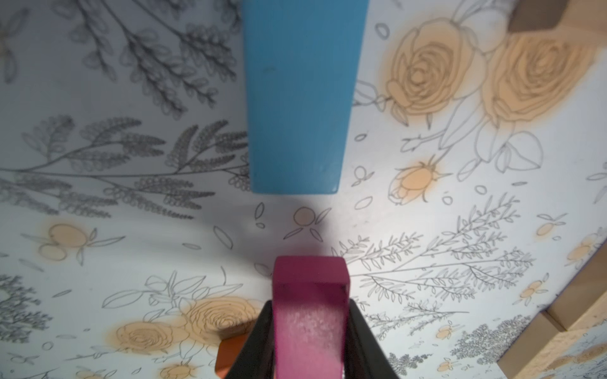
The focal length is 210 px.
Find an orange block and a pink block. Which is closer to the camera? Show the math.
Orange block: pixel (230, 346), depth ≈ 12.0 cm
Pink block: pixel (310, 280), depth ≈ 7.5 cm
Depths: 7.5 < 12.0
Answer: pink block
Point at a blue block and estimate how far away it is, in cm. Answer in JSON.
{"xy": [302, 36], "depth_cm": 4.9}
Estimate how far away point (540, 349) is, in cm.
16.0
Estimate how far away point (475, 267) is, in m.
0.12
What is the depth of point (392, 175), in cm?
8.6
